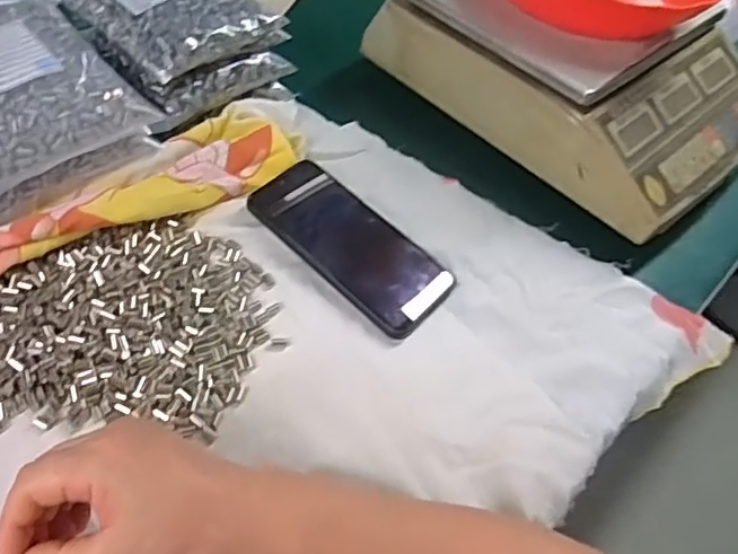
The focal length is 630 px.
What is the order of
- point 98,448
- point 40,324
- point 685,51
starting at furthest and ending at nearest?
point 685,51, point 40,324, point 98,448

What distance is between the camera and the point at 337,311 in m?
0.469

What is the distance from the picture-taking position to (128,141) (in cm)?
47.4

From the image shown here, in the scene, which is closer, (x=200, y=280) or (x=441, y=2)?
(x=200, y=280)

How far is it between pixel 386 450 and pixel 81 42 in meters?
0.395

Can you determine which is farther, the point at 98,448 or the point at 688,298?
the point at 688,298

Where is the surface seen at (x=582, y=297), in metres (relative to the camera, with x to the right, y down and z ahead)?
(0.161, 0.013, 0.527)

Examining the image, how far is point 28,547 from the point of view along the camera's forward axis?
27.5 cm

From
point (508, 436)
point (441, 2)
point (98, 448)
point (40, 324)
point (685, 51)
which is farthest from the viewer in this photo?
point (685, 51)

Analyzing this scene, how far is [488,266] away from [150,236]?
268mm

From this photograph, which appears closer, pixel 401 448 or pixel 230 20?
pixel 401 448

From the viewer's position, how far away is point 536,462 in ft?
1.421

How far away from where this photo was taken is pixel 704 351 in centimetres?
52.6

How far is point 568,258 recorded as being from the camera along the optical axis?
54.9cm

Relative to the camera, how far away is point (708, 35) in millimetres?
640

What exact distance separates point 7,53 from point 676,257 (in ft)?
1.850

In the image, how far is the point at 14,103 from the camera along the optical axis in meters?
0.417

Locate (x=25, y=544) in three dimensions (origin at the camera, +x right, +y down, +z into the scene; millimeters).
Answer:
(-154, 119, 273)

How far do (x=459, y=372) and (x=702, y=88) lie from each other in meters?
0.375

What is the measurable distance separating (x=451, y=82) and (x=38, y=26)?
1.204 ft

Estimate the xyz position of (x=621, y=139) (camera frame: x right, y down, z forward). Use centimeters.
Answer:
(19.9, -11.4, 54.0)

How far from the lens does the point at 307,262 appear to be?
19.07 inches

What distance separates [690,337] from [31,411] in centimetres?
47.7
